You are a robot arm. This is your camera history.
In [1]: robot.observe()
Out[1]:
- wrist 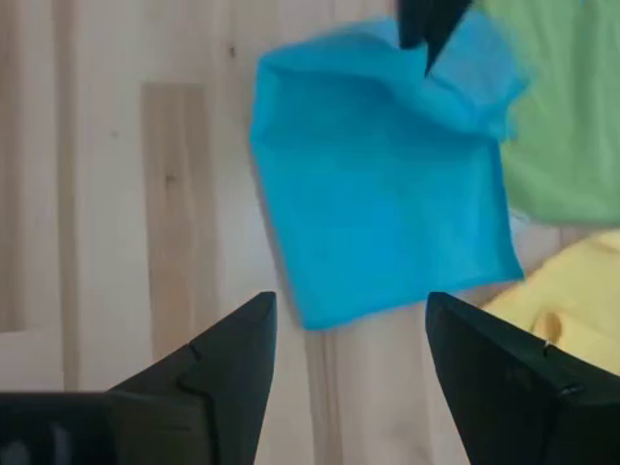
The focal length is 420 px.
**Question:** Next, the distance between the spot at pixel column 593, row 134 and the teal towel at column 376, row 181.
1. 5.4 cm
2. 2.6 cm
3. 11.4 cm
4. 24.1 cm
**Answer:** 4

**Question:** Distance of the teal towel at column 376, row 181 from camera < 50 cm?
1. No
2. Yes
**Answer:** 2

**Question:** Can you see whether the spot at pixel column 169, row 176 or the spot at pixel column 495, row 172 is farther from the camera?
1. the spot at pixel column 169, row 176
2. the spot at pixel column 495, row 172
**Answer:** 2

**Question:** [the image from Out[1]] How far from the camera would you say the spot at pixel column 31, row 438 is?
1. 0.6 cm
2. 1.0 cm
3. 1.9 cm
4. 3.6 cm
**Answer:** 4

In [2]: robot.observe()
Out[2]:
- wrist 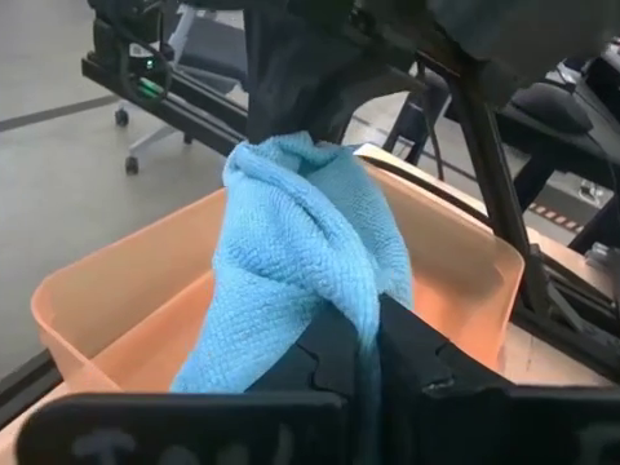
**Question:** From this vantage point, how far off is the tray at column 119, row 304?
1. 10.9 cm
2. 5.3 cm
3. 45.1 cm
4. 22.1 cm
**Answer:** 4

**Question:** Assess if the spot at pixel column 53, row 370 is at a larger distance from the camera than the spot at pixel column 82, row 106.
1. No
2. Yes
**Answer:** 1

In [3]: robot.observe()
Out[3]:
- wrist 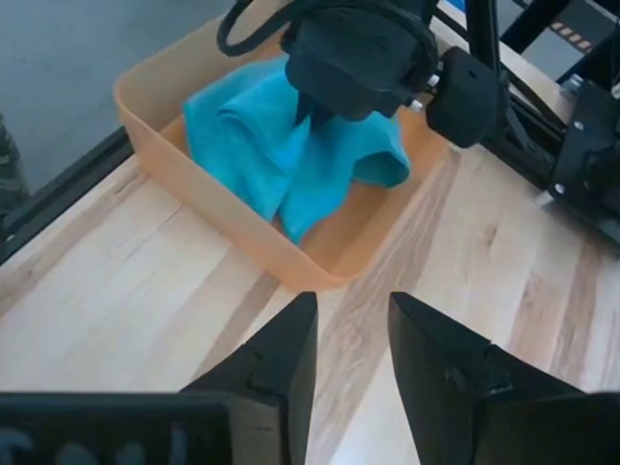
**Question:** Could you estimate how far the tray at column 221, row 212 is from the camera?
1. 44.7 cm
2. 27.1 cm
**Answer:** 2

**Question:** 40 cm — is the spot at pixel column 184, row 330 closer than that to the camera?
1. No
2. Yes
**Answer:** 2

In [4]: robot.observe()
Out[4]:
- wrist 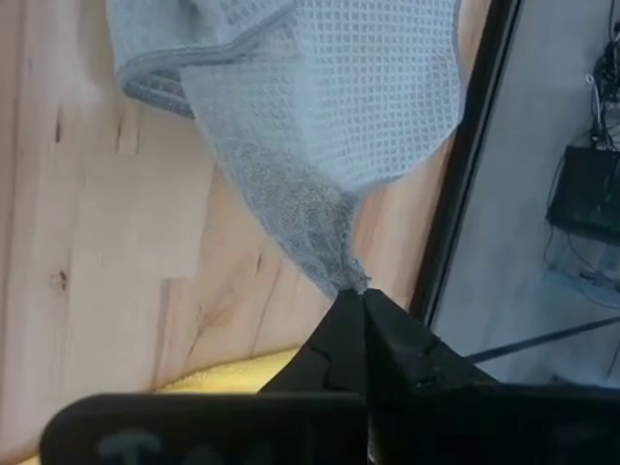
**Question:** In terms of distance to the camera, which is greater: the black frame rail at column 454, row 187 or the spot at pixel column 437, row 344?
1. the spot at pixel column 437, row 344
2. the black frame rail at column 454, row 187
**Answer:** 2

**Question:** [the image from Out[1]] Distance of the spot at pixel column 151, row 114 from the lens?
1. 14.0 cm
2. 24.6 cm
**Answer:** 2

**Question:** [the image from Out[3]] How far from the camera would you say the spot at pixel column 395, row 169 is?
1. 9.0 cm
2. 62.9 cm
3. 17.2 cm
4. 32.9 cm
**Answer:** 4

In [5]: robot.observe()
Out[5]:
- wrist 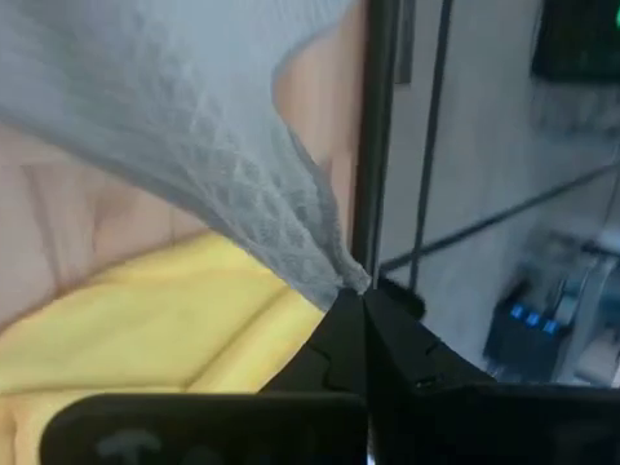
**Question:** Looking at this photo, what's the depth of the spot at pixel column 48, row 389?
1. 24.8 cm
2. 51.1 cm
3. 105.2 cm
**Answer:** 1

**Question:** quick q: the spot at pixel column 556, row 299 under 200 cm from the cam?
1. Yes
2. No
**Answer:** 2

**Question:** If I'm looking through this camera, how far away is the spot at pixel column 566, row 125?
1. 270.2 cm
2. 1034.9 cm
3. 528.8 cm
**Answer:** 1

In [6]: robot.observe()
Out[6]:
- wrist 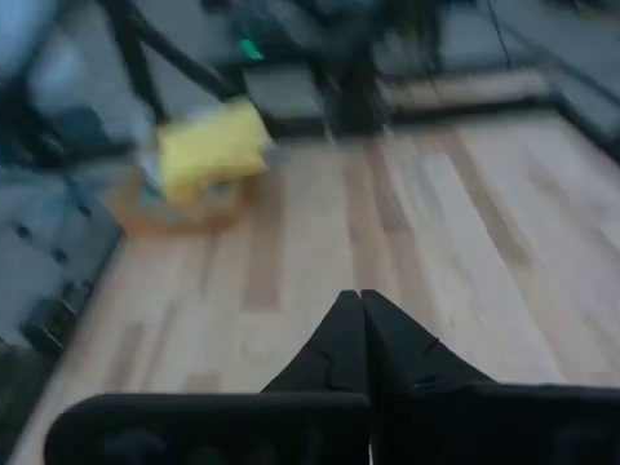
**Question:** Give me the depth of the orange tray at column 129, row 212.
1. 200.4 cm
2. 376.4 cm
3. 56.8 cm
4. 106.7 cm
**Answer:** 3

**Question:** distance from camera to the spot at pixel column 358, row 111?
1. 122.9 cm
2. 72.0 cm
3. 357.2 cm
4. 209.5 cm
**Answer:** 2

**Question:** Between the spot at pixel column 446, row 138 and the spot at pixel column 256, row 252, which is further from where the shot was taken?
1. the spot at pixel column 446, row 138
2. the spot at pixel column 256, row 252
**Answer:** 1

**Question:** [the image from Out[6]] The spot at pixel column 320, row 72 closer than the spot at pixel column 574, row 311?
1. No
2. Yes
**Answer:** 1

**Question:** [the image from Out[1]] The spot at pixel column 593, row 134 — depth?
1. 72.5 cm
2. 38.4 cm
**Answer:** 2

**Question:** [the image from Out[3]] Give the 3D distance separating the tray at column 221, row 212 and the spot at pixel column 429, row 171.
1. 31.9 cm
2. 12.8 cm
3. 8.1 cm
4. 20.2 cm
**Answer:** 4

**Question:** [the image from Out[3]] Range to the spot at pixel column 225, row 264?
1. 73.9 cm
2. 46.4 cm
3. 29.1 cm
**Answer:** 3

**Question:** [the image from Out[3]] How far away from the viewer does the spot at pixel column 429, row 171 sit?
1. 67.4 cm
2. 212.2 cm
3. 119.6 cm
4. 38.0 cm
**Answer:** 4

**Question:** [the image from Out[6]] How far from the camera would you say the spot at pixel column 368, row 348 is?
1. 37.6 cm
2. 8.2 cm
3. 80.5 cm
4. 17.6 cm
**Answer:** 2

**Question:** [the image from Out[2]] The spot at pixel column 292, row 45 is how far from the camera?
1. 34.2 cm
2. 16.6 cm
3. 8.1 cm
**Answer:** 2

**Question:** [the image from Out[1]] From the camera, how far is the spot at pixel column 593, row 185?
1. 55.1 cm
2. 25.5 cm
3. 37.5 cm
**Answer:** 3

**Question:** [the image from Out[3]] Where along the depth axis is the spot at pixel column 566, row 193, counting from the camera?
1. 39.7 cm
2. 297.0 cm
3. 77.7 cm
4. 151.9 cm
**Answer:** 1

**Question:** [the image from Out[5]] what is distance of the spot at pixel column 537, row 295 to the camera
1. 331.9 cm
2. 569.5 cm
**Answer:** 1

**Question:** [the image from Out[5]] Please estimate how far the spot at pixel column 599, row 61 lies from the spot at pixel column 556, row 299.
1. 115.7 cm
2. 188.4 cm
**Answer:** 2

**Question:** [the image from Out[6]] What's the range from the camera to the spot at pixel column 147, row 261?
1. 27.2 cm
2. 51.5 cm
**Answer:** 2

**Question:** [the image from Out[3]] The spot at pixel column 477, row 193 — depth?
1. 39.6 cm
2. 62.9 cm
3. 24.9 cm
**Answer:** 1

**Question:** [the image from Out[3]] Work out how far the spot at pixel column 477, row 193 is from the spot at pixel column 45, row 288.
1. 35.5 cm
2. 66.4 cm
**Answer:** 1

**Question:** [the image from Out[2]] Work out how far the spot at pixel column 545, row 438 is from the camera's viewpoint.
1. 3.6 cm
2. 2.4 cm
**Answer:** 1

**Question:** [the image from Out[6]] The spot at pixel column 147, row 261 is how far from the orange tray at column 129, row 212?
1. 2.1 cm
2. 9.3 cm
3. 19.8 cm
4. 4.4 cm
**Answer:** 2

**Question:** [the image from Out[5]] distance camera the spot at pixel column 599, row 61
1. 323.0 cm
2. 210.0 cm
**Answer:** 2

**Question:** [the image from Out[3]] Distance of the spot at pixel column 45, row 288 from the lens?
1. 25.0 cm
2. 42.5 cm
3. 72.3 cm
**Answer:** 1

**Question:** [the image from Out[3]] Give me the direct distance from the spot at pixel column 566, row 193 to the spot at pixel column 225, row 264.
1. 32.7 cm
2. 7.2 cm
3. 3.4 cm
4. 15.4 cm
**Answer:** 1

